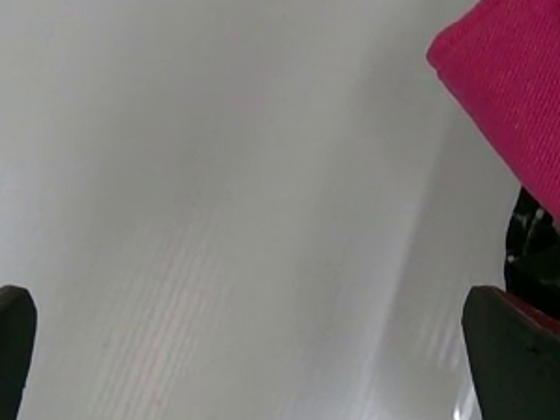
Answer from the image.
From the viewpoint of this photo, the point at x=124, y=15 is 38.8 centimeters away.
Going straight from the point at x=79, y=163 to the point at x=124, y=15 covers 8.3 centimeters.
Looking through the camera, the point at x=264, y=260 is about 36.9 centimeters away.
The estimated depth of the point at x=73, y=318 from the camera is 37.1 centimeters.
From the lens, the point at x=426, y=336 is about 36.0 centimeters away.
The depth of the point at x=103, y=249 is 37.4 centimeters.
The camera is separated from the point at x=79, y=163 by 38.0 centimeters.
